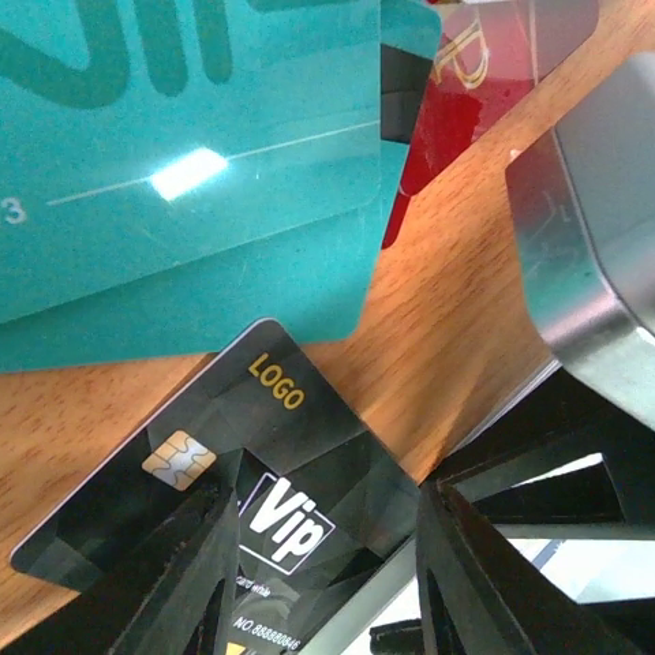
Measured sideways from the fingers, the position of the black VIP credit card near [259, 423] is 1.2 centimetres left.
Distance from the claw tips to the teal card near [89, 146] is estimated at 7.0 centimetres.
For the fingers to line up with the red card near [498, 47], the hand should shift 2.9 centimetres right.
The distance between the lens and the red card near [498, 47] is 8.9 centimetres.
